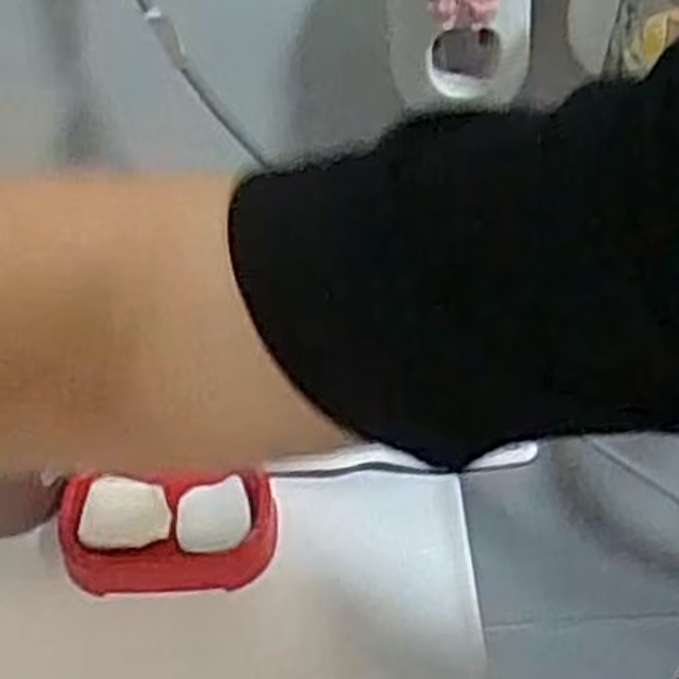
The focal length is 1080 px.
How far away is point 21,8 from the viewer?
1.843ft

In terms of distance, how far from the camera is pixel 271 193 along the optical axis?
0.310 m

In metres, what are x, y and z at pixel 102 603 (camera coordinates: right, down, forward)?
(-0.152, 0.169, 0.698)

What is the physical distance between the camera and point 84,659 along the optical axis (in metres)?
0.700

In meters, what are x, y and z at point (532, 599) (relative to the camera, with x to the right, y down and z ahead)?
(0.171, 0.230, 0.963)

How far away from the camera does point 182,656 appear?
27.85 inches

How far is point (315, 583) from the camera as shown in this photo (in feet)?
2.225

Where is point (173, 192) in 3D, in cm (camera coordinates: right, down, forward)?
(-4.6, -4.1, 30.2)

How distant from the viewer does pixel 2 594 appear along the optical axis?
686mm

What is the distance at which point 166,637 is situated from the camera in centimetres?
70.7

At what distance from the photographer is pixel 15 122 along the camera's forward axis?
2.008 feet

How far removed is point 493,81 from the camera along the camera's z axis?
0.531 meters
